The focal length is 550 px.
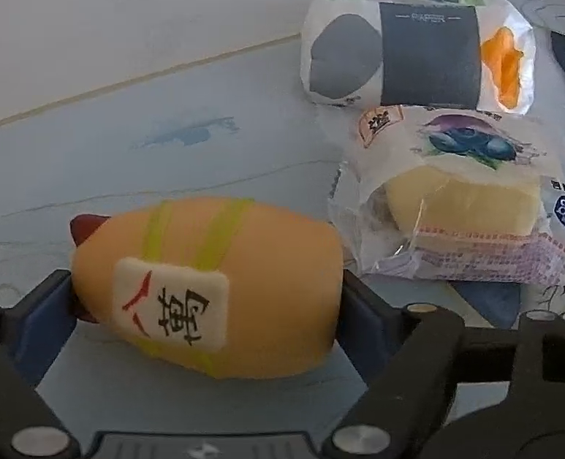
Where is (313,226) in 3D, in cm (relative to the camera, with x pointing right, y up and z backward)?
(0.8, 0.1, -13.2)

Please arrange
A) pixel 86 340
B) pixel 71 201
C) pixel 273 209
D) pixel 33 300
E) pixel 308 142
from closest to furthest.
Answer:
pixel 33 300, pixel 273 209, pixel 86 340, pixel 71 201, pixel 308 142

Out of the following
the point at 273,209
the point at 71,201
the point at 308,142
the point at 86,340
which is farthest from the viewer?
the point at 308,142

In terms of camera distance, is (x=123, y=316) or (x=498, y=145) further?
(x=498, y=145)

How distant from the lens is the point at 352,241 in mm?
164

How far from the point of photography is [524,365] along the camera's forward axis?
0.270 ft

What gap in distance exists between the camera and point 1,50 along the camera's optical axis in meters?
0.237

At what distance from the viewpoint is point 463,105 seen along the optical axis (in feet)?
0.750

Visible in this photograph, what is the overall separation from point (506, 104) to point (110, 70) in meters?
0.185

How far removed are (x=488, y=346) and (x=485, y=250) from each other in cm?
7.6

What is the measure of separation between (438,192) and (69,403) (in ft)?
0.418

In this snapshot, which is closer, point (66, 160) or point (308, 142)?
point (66, 160)

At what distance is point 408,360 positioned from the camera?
0.279 feet

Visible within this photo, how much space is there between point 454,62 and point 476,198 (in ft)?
0.280

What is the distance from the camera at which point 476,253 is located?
0.547 feet

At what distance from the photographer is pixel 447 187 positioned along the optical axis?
164mm

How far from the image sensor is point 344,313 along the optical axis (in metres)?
0.126

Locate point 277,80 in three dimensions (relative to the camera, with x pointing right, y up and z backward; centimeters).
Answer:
(-0.2, 6.9, -24.5)

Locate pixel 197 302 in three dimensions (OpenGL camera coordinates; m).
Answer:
(-0.018, -0.016, -0.119)

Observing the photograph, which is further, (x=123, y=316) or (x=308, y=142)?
(x=308, y=142)

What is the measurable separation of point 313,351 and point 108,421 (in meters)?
0.065

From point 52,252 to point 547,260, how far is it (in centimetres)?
16.7

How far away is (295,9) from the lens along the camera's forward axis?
0.937ft
